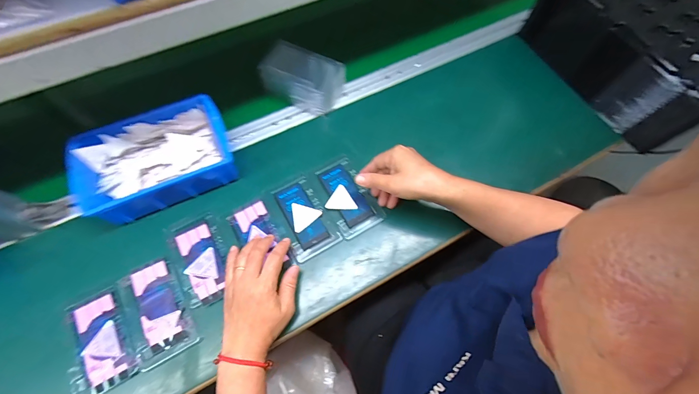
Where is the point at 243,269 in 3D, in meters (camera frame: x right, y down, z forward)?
(-0.134, 0.092, 0.385)

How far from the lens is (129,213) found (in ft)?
1.408

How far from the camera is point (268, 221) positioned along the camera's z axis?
0.449m

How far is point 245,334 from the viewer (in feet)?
1.164

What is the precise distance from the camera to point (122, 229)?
44.4cm

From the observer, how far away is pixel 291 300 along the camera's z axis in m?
0.384

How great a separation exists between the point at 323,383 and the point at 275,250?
0.395 metres

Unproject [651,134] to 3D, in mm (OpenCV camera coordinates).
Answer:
(509, -106, 510)

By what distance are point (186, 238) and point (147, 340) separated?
0.440ft

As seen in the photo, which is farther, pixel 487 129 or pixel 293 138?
pixel 487 129

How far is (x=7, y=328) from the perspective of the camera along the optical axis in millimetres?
386

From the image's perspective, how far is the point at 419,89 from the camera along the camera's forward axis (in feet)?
1.899

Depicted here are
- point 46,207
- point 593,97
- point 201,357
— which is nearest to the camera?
point 201,357

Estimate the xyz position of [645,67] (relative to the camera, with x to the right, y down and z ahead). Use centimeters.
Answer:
(46.8, -20.4, 47.7)

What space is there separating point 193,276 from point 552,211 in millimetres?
490

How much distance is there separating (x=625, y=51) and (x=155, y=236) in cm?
78.2

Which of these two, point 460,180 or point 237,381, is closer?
point 237,381

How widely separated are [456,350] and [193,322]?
327mm

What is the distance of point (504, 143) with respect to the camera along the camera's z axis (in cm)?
60.1

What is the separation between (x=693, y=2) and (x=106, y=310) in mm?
1009

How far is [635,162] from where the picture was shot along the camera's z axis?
0.530 m

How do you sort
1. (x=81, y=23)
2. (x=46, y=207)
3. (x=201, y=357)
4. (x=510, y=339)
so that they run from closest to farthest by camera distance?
(x=510, y=339) < (x=81, y=23) < (x=201, y=357) < (x=46, y=207)

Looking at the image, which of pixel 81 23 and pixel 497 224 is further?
pixel 497 224
